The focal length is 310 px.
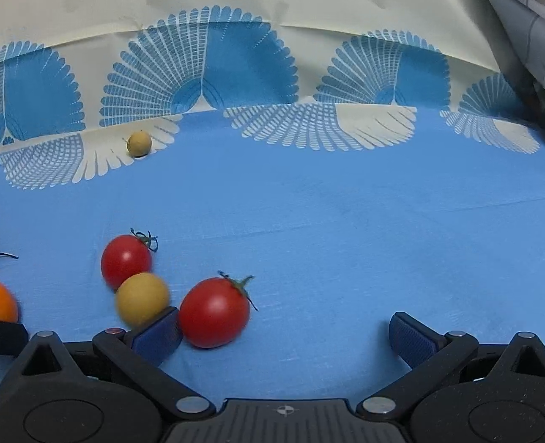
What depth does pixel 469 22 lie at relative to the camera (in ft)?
1.349

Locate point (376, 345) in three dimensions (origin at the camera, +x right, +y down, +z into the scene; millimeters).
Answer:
(50, 59, 138)

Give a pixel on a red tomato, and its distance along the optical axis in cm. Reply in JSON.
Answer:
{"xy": [214, 313], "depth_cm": 13.1}

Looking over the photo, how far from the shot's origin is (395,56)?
42.7 cm

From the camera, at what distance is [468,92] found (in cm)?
48.0

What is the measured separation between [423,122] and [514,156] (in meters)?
0.146

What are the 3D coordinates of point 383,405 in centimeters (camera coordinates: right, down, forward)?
(2.2, 3.7, 5.4)

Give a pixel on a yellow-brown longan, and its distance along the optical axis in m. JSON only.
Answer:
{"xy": [143, 299], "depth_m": 0.139}

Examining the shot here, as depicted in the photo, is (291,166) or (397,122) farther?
(397,122)

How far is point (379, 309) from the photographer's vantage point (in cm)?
15.5

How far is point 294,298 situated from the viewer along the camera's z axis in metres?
0.163

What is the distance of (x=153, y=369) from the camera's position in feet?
0.226

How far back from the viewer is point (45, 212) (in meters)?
0.227

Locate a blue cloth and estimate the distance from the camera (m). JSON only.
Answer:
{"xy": [374, 230], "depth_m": 0.210}

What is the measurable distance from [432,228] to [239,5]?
0.360 m

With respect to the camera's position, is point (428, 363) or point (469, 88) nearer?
point (428, 363)

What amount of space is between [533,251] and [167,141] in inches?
14.45

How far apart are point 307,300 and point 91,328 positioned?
4.63 inches

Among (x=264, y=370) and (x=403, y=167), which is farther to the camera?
(x=403, y=167)

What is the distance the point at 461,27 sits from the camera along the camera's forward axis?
41.2cm
